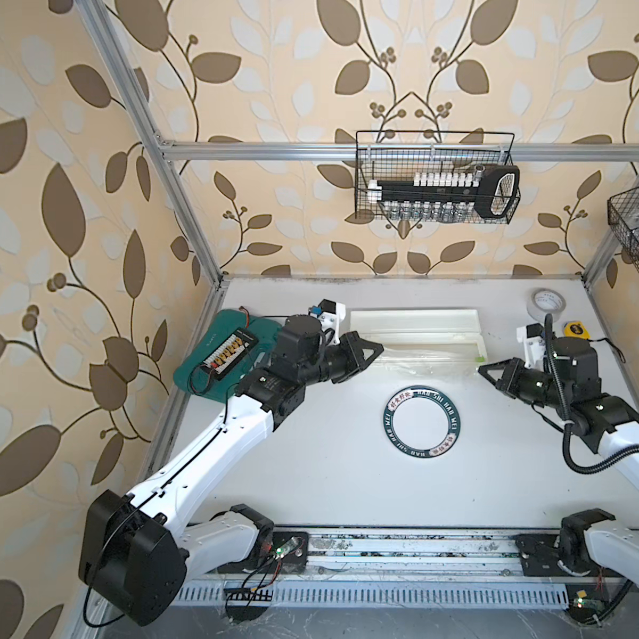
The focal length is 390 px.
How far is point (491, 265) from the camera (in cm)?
123.8
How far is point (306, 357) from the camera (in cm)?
60.6
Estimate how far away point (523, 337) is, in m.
0.745
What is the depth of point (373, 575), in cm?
73.5
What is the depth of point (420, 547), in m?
0.764
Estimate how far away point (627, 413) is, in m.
0.568
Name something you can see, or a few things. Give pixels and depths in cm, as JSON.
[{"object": "black charger board with cables", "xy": [222, 360], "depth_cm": 96.2}, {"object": "green plastic tool case", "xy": [191, 376], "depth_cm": 93.7}, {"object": "black socket set holder", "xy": [490, 193], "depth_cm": 85.8}]
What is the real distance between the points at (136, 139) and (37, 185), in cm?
31.3
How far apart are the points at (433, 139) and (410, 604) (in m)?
0.966
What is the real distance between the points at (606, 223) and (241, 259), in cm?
100.6
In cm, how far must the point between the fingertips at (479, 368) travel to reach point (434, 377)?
9.3
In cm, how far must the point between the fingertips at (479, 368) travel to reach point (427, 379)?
10.9
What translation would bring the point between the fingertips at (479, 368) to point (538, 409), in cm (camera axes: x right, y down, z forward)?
7.4, 5.8, -11.3
